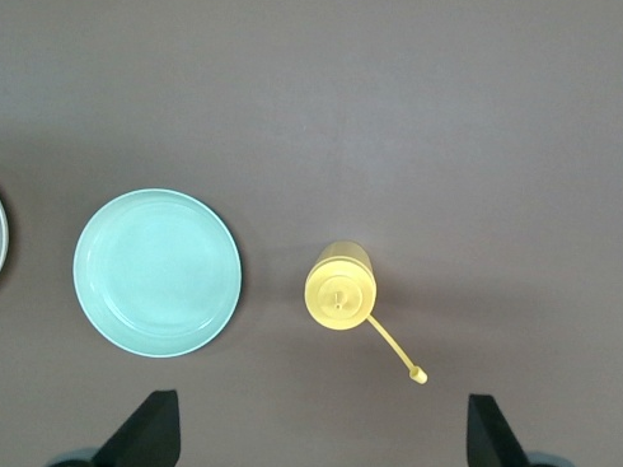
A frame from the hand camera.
What's the approach distance from the fingertips to the yellow squeeze bottle?
Answer:
I'd say 25.7 cm.
